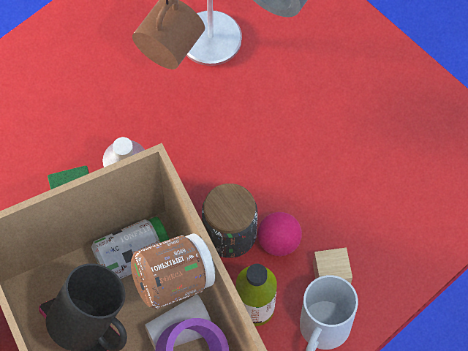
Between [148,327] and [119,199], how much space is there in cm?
19.7

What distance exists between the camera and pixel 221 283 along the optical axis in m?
1.670

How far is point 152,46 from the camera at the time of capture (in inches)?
72.39

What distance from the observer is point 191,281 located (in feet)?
5.404

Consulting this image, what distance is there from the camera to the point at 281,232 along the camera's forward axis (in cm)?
184.3

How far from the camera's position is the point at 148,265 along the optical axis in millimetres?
1629

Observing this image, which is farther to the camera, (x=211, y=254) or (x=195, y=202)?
(x=195, y=202)

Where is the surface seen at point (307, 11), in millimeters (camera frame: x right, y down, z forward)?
(129, -287, 2094)

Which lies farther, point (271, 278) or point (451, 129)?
point (451, 129)

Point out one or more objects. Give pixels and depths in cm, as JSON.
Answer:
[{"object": "jar", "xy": [230, 219], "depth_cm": 180.5}]

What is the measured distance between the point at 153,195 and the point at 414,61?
0.527 m

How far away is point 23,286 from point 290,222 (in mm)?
430

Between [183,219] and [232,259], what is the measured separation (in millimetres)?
161

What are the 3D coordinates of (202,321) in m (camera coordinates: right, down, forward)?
(-0.045, 0.212, 1.741)

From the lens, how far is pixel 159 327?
178.5 centimetres

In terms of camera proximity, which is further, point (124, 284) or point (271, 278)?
point (124, 284)

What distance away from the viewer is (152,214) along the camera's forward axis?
191.6 centimetres

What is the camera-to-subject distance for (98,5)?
209.8cm
